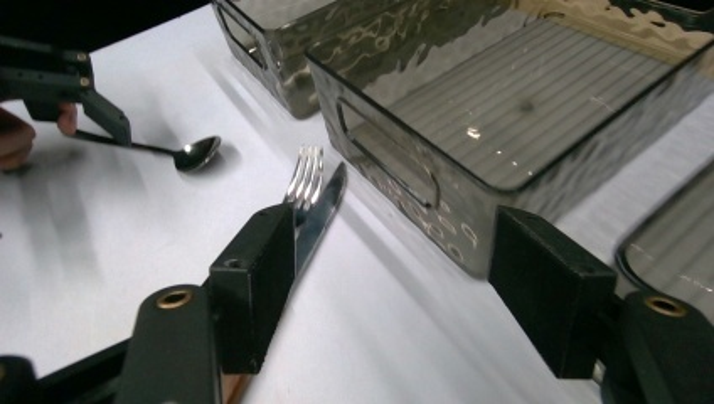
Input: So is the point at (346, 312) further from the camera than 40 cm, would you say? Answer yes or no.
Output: No
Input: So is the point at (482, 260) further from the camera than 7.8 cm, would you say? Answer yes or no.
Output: Yes
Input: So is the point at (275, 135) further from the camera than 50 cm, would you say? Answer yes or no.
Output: No
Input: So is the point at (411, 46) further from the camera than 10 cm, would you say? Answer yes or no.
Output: Yes
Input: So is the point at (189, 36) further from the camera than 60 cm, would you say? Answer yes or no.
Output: No
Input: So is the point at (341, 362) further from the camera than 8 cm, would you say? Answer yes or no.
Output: Yes
